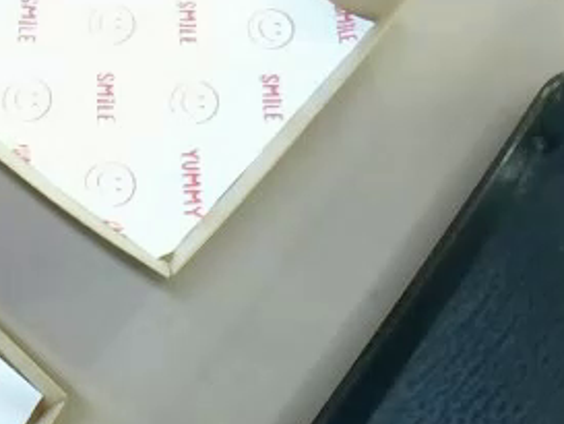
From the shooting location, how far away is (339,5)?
0.296m

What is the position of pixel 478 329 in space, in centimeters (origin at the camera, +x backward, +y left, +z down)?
(-26.1, -7.1, 4.1)

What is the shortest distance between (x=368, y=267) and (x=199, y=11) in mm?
118

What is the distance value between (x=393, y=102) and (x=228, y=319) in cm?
10.7

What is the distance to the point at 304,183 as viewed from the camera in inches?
10.76

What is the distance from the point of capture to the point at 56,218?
0.256 metres

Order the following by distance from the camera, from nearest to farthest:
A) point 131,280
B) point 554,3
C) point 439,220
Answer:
point 131,280, point 439,220, point 554,3

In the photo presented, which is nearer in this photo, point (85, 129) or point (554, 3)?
point (85, 129)

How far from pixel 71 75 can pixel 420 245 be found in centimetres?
14.4

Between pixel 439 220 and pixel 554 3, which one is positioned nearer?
pixel 439 220

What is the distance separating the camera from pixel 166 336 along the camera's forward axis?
0.818ft

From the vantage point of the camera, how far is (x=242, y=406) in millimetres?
246

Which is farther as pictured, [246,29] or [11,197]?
[246,29]

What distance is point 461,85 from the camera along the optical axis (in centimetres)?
29.8

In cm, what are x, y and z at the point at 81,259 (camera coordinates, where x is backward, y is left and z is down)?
(-25.3, 6.9, 1.6)

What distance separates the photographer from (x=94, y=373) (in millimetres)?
242

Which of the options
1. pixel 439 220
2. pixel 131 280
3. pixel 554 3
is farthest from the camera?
pixel 554 3

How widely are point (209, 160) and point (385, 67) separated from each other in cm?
8.2

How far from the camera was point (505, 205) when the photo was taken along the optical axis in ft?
0.905

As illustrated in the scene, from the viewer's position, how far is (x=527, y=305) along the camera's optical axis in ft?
0.877

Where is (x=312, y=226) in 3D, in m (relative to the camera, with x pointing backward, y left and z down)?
(-0.269, -0.011, 0.005)

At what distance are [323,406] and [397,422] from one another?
3.4 cm

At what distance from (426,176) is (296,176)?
1.98 inches
